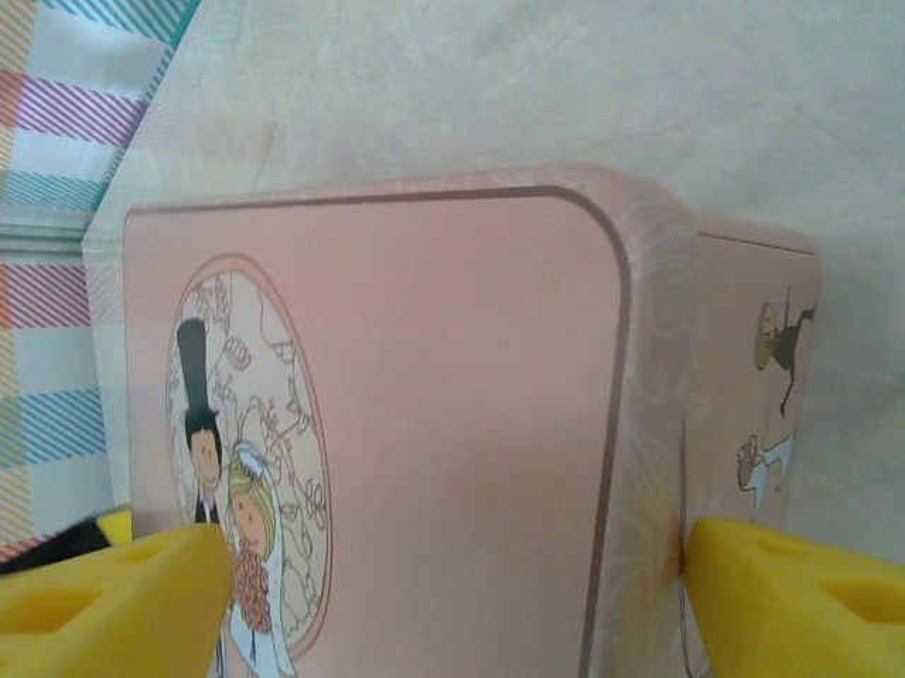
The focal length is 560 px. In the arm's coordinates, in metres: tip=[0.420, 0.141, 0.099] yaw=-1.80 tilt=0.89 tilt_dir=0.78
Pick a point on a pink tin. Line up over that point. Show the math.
Pink tin: at (473, 394)
Where the gripper would land: (454, 550)
Offset right in the picture ≈ 0.005 m
Offset up in the picture ≈ 0.026 m
Picture right, in the arm's axes = (cos(yaw), sin(yaw)) = (cos(-1.80), sin(-1.80)) = (-0.227, -0.974)
Picture up, in the arm's axes = (-sin(yaw), cos(yaw)) = (0.974, -0.227)
Move = offset right · picture right + offset up · picture up = 0.005 · (-0.227, -0.974) + 0.026 · (0.974, -0.227) = (0.024, -0.011) m
Goal = tip + move = (0.420, 0.141) + (0.024, -0.011) = (0.444, 0.130) m
Distance to move = √(0.024² + (-0.011)²) = 0.026 m
Lined up before the move (within 0.02 m)? 0.026 ≥ 0.02, so no
